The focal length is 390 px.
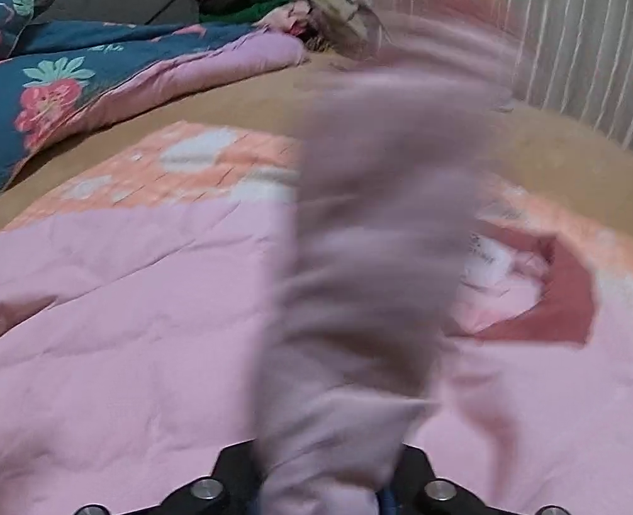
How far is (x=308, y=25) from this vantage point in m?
1.716

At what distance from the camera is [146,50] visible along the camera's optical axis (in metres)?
0.702

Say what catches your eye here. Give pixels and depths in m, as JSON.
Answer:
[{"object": "pink quilted jacket", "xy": [104, 348], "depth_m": 0.191}, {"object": "puffy pink sleeve", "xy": [362, 285], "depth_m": 0.077}, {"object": "blue floral quilt", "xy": [41, 90], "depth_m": 0.476}, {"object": "orange checked blanket", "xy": [211, 153], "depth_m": 0.492}]

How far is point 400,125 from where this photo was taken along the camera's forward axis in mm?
75

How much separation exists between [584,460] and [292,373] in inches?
7.29

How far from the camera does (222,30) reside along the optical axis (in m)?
1.019

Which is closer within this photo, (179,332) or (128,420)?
(128,420)

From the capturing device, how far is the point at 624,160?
2.775ft

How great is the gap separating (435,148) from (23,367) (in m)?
0.229

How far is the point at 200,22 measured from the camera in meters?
1.692

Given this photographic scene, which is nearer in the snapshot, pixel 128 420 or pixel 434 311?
pixel 434 311

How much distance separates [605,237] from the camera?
1.228 ft

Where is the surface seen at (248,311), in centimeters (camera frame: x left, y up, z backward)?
(4.1, -3.2, -22.9)

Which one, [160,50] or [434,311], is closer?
[434,311]

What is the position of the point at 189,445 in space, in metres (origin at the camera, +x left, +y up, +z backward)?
(0.059, -0.083, -0.154)

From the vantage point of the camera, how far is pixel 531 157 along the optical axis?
2.067 ft

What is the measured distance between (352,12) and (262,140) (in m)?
1.782

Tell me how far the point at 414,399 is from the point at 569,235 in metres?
0.401
